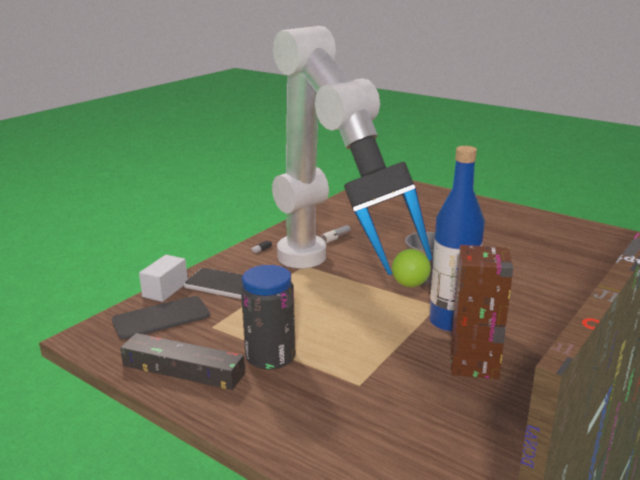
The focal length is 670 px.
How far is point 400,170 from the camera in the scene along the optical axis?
3.602 feet

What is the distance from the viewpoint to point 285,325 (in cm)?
98.3

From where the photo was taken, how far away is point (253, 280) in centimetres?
96.6

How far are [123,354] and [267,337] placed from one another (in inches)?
8.87

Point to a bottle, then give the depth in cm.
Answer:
(452, 233), 103.2 cm

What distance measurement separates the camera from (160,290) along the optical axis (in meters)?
1.19

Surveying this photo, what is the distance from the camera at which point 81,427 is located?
199.3 cm

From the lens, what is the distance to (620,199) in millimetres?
3623

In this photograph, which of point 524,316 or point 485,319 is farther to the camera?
point 524,316

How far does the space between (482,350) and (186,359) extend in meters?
0.43

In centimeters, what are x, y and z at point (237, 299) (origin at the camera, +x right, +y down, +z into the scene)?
(-14.9, 10.7, 120.5)

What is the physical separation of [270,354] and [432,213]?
0.70 metres

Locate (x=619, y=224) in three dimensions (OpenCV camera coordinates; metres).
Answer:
(1.490, -0.077, 3.319)

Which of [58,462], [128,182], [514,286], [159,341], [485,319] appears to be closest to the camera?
[485,319]

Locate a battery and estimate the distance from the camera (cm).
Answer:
(336, 234), 142.0 cm

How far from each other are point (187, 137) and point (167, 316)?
3.81 meters

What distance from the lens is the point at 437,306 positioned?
3.606 feet

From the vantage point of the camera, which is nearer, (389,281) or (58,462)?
(389,281)

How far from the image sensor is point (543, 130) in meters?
4.87
